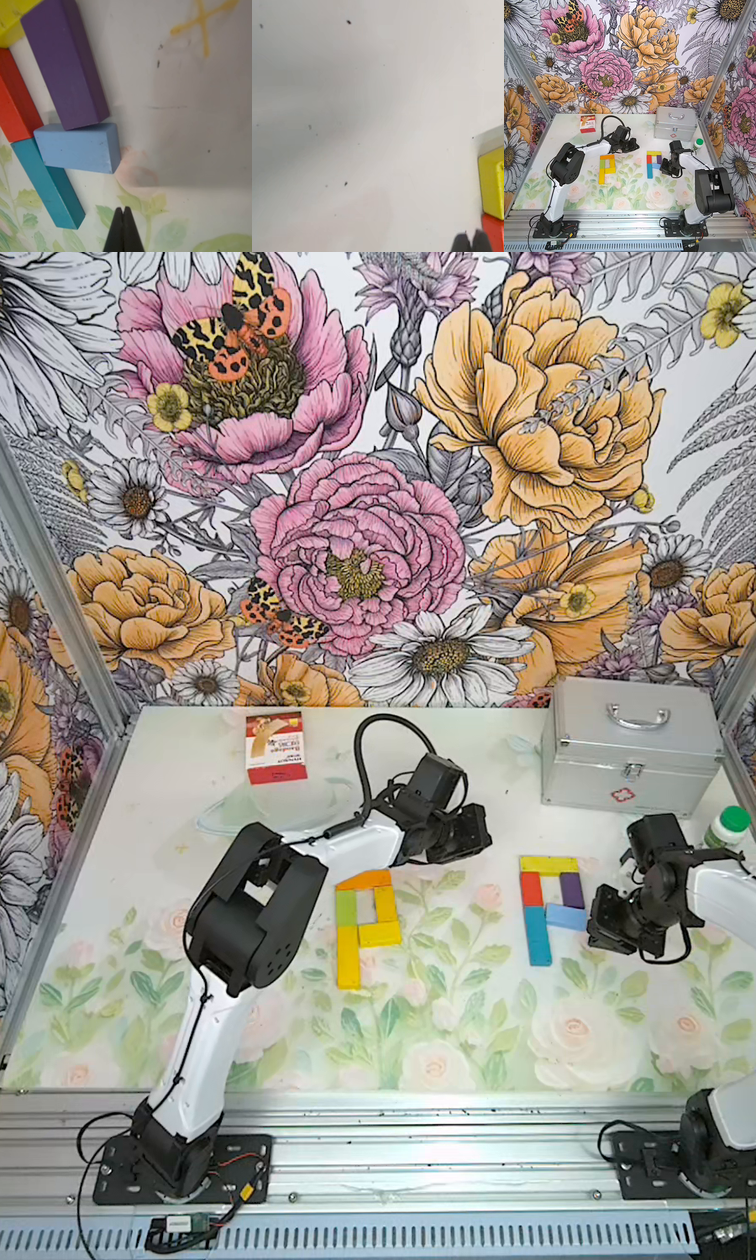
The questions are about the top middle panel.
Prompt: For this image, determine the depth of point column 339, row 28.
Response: 12.9 centimetres

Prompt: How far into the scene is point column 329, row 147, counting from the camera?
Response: 13.4 centimetres

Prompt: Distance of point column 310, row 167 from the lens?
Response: 13.2 centimetres

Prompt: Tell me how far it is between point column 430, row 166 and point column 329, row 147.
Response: 4.8 centimetres

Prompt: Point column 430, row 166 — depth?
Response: 15.5 centimetres

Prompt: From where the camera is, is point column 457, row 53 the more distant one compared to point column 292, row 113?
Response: yes

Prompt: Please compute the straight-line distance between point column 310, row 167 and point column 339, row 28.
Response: 5.0 centimetres

